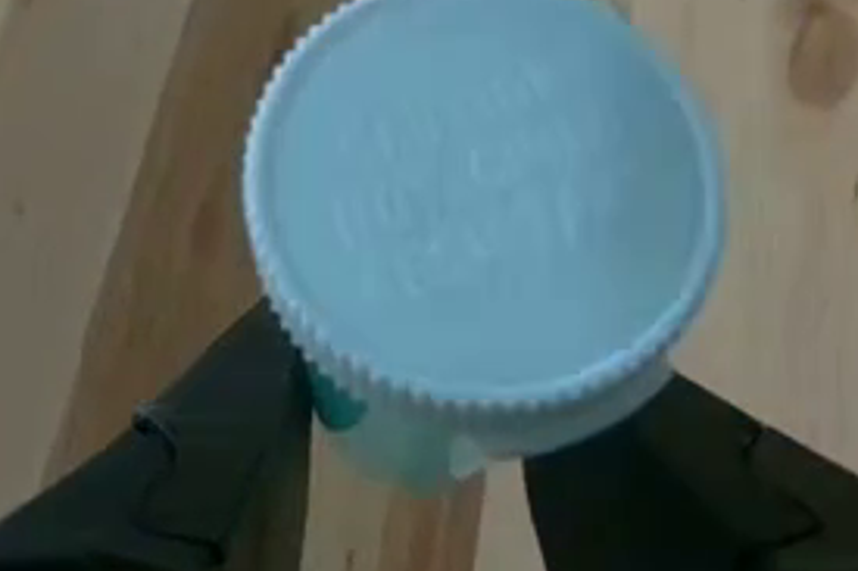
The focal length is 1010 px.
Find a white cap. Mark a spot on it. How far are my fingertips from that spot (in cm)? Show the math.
Where the fingertips would meet: at (431, 347), depth: about 11.0 cm
White cap: at (478, 176), depth: about 6.0 cm
Ahead = object depth - fingertip depth = 6.0 - 11.0 = -5.0 cm
Right of the fingertips: about -0.2 cm
Down from the fingertips: about -1.9 cm
Distance = sqrt(ahead^2 + right^2 + down^2) = sqrt((-5.0)^2 + (-0.2)^2 + (-1.9)^2) = 5.4 cm
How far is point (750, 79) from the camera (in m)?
0.239
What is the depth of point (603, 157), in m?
0.060
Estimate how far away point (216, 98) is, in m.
0.238
